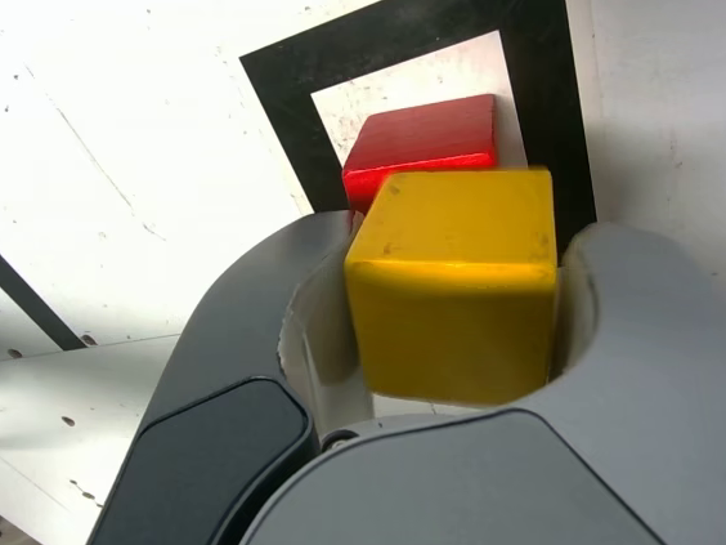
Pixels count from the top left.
1. How far is the surface at (449, 58) from where the picture was taken?
A) 9 cm
B) 15 cm
B) 15 cm
2. distance from camera to the surface at (277, 67)?
A) 35 cm
B) 16 cm
C) 166 cm
D) 76 cm
B) 16 cm
3. What's the range from the camera to the surface at (657, 214)?
A) 8 cm
B) 34 cm
C) 17 cm
C) 17 cm
4. Could you estimate how far the surface at (30, 84) is from the camera?
A) 18 cm
B) 27 cm
A) 18 cm
